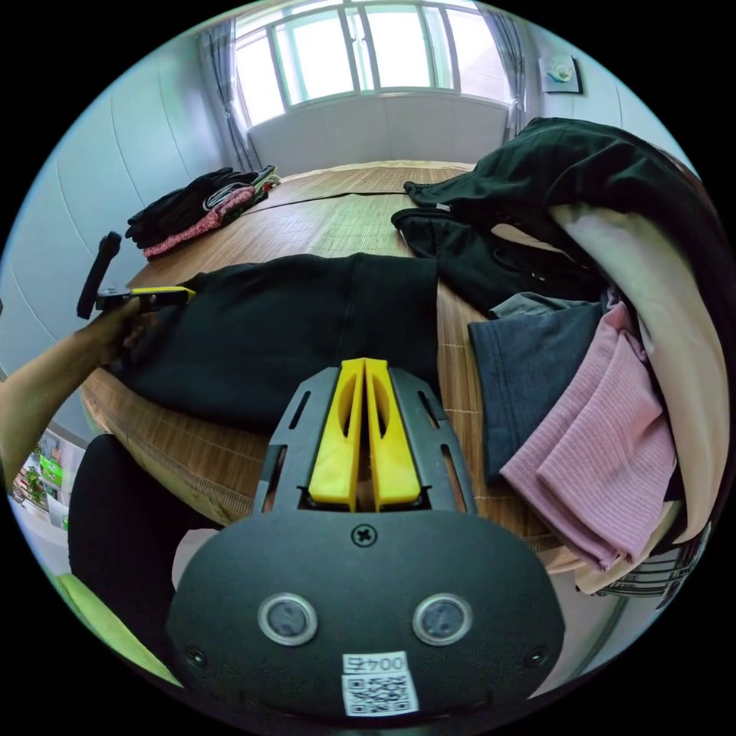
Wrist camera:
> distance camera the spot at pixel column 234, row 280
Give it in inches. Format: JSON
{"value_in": 9.7}
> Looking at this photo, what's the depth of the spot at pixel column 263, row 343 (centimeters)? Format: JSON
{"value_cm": 19.0}
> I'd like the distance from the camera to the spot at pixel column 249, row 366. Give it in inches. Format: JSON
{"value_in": 7.0}
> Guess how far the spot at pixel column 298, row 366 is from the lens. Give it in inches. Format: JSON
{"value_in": 6.8}
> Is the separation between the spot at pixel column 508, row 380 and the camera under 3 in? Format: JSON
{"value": false}
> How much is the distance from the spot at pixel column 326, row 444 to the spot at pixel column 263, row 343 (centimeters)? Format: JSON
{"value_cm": 15.5}
